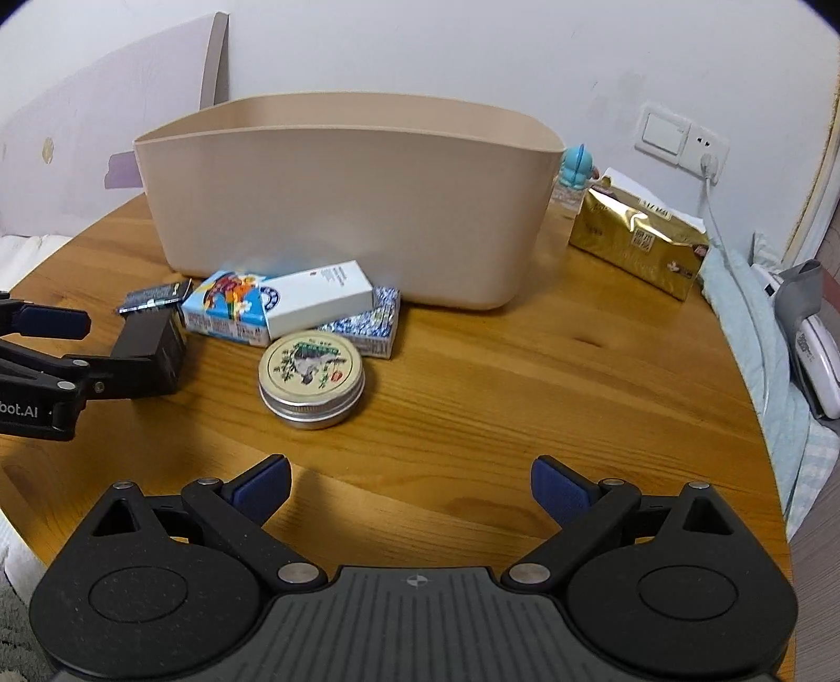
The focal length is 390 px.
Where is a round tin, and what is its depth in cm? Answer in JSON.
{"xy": [313, 381], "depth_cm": 17.8}
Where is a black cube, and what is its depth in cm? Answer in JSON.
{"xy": [153, 347], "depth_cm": 16.9}
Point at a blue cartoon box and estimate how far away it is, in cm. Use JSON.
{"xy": [226, 307], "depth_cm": 20.9}
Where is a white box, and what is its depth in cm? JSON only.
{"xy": [315, 297], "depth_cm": 19.8}
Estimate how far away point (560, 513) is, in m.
0.110
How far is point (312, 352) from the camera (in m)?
0.191
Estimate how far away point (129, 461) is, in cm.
15.5
